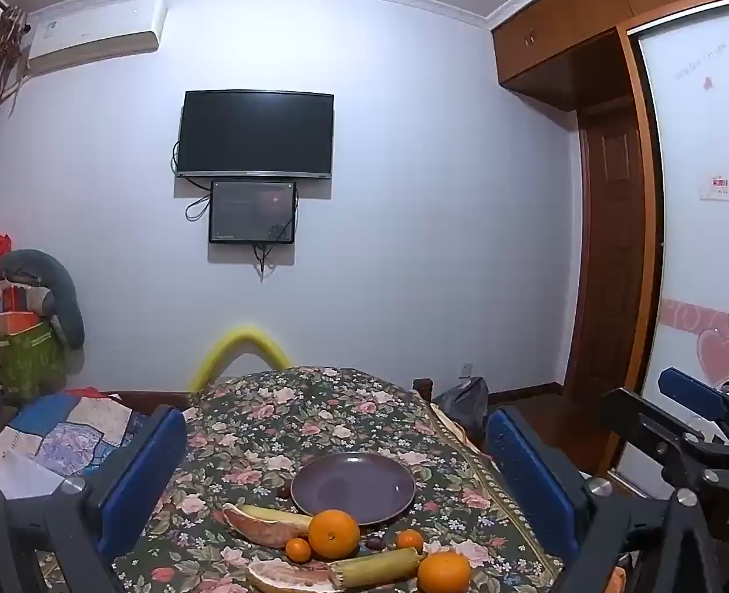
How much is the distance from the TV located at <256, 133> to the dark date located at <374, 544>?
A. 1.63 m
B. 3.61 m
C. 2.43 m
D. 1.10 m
A. 1.63 m
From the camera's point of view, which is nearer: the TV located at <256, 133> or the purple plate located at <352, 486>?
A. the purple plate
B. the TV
A. the purple plate
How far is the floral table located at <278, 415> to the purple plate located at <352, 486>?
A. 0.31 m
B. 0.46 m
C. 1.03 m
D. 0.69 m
A. 0.31 m
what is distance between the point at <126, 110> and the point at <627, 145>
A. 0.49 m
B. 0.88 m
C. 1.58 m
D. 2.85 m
D. 2.85 m
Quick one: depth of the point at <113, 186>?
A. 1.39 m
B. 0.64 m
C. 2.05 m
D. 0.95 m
A. 1.39 m
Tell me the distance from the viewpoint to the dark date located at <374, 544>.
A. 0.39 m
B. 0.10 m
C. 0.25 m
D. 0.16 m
A. 0.39 m
